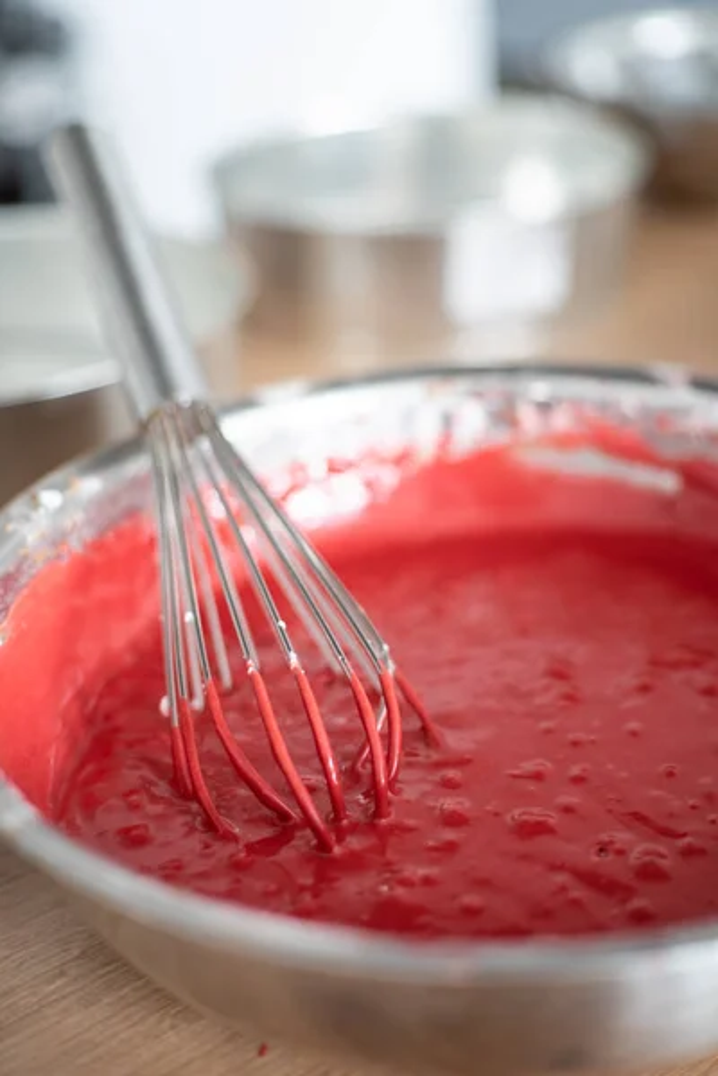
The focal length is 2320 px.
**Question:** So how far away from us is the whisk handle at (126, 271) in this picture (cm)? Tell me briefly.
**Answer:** It's roughly 81.0 centimeters from the lens.

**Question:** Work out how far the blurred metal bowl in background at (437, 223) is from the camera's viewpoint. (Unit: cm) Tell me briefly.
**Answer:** Its depth is about 103.6 centimeters.

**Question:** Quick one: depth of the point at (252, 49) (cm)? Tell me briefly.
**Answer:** Roughly 136.0 centimeters from the viewpoint.

